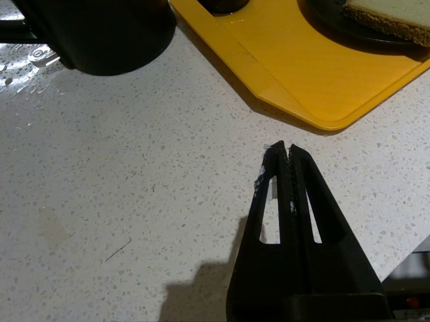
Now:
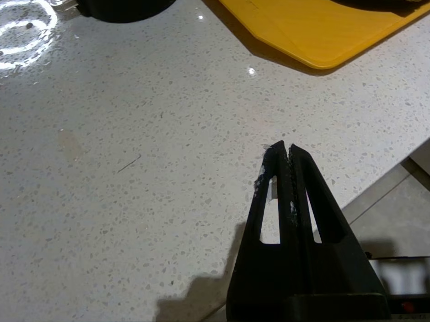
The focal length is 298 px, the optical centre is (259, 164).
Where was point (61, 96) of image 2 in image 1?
[43, 166]
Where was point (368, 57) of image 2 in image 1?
[382, 111]
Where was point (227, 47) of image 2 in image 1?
[224, 102]
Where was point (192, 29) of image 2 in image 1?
[186, 81]
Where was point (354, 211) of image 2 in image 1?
hidden
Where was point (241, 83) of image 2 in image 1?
[241, 147]
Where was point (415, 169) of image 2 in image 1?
hidden
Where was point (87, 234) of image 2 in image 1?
out of view
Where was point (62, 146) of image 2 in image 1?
[43, 229]
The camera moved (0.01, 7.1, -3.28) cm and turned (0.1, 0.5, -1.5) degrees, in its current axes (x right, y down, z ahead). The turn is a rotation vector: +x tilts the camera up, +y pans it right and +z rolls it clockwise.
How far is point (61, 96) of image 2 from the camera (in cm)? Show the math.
Same point in image 1: (43, 166)
Lens distortion: small
Without the rotation = (43, 166) rotated by (-0.1, -0.5, 1.5) degrees = (39, 161)
Parallax in y = 161 - 96 = 65 px
Pixels from centre = 161 - 164 = -3 px
Depth = (focal length * move down - pixels from centre * move ahead) / parallax = (298 * 7.1 - (-3) * (-3.28)) / 65 = (2115.8 - 9.84) / 65 = 2105.96 / 65 = 32.4 cm
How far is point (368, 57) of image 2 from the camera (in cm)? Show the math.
Same point in image 1: (382, 111)
Lens distortion: small
Without the rotation = (382, 111) rotated by (-0.1, -0.5, 1.5) degrees = (380, 115)
Parallax in y = 115 - 57 = 58 px
Pixels from centre = 115 - 164 = -49 px
Depth = (focal length * move down - pixels from centre * move ahead) / parallax = (298 * 7.1 - (-49) * (-3.28)) / 58 = (2115.8 - 160.72) / 58 = 1955.08 / 58 = 33.7 cm
